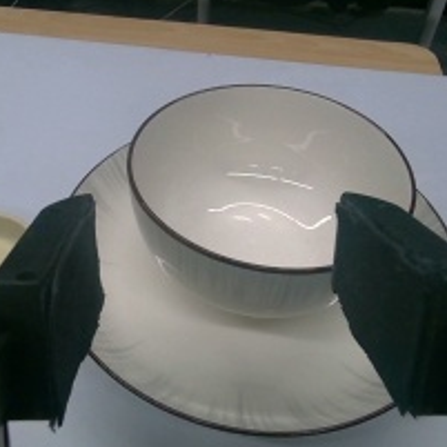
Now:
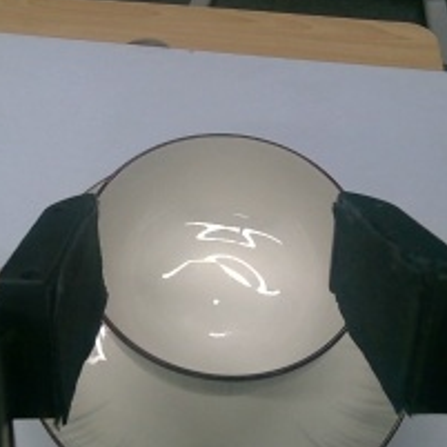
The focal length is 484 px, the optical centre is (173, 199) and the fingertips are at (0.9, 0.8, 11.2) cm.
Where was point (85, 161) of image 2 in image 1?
[96, 135]
